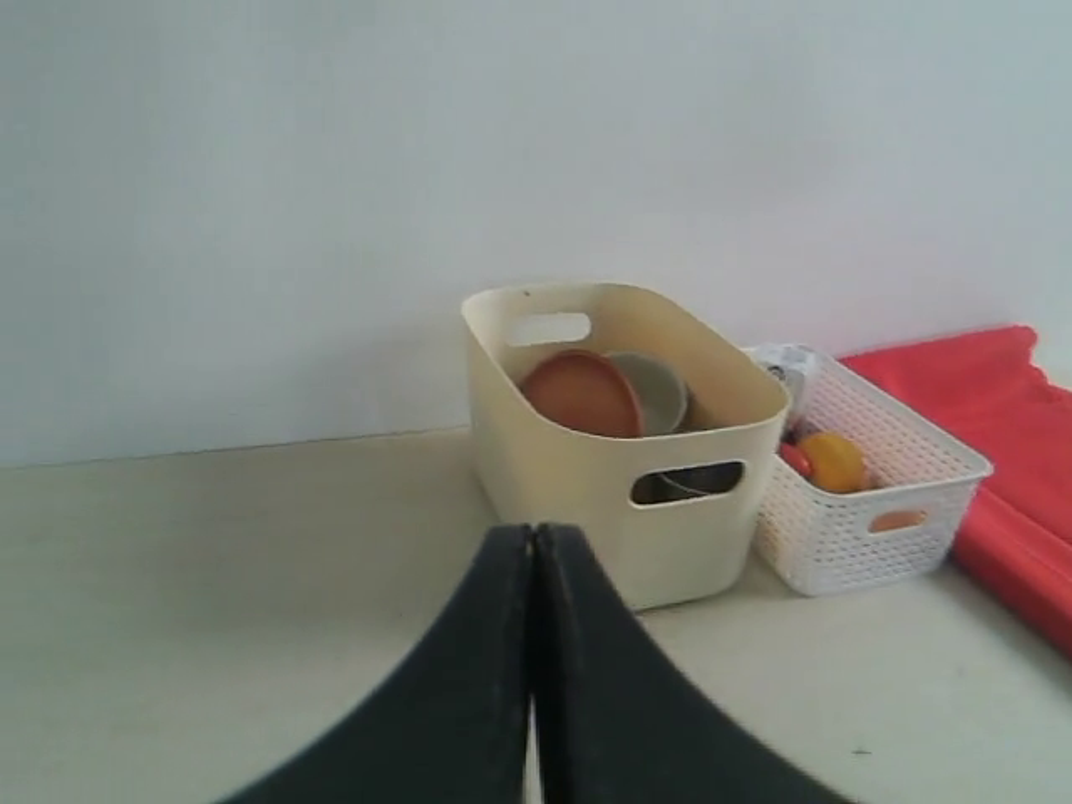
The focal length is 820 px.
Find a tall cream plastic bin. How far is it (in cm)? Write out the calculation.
Pixel: (679, 551)
Edges: (468, 330), (754, 523)
Apparent span = √((754 − 468)² + (523 − 330)²) = 345 px
Real span ≈ 23.3 cm
Depth = focal length × real span ÷ apparent span = 820 × 23.3 ÷ 345 = 55.4 cm
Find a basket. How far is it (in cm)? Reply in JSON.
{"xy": [828, 543], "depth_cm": 54.6}
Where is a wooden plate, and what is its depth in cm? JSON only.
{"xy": [575, 389], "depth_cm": 59.8}
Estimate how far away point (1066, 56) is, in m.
0.76
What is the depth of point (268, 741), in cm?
44.1
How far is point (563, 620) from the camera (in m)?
0.09
